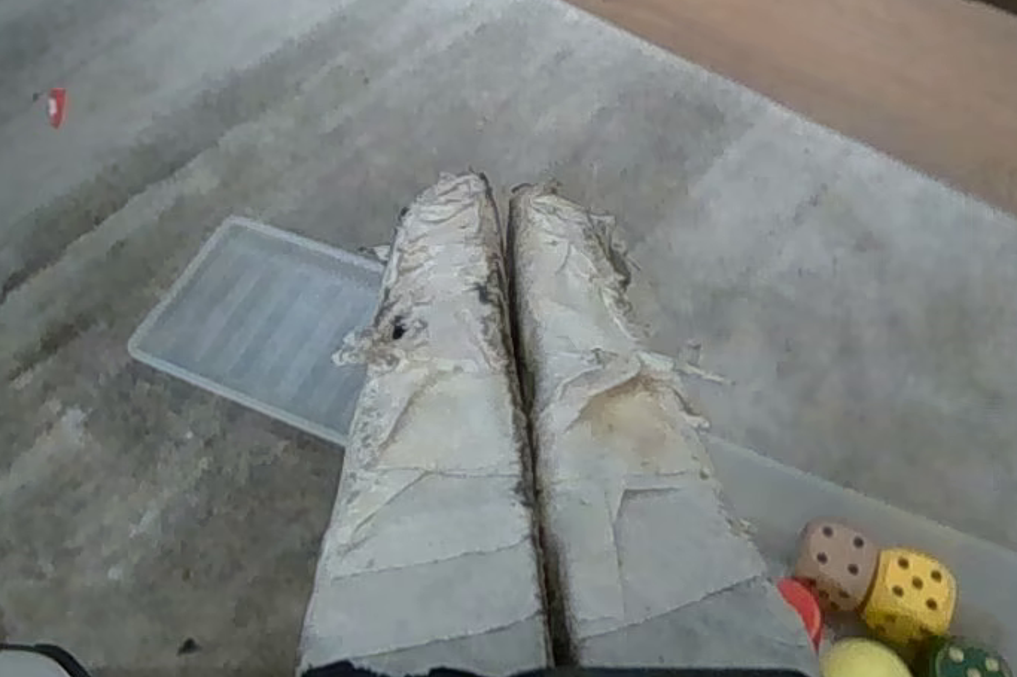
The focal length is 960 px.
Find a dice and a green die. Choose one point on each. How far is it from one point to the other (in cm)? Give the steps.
Dice: at (834, 566), depth: about 67.0 cm
Green die: at (967, 670), depth: about 62.0 cm
Offset in the image plane: about 8.5 cm
Depth offset = 67.0 - 62.0 = 5.0 cm
Distance = sqrt(offset in the image plane^2 + depth offset^2) = sqrt(8.5^2 + 5.0^2) = 9.9 cm
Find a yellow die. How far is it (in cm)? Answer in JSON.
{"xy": [913, 588], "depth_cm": 65.5}
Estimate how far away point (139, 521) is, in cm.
78.5
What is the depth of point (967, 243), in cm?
90.5
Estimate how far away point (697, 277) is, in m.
0.899
